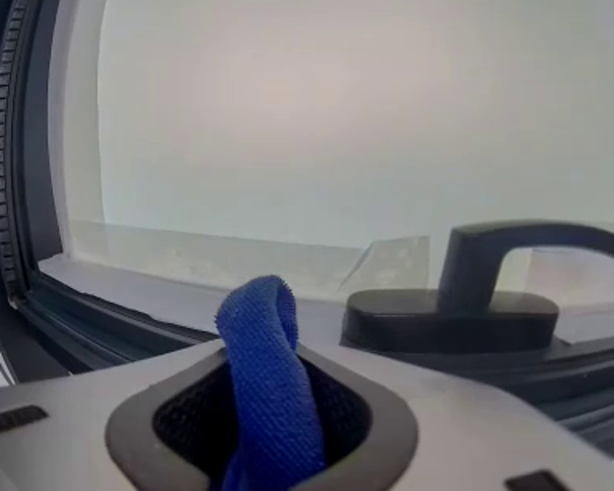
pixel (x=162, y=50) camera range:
13.7 centimeters
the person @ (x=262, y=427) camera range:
not in view
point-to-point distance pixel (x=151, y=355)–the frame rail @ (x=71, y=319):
10.1 centimeters
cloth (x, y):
(x=269, y=407)
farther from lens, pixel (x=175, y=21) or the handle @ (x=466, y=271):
pixel (x=175, y=21)
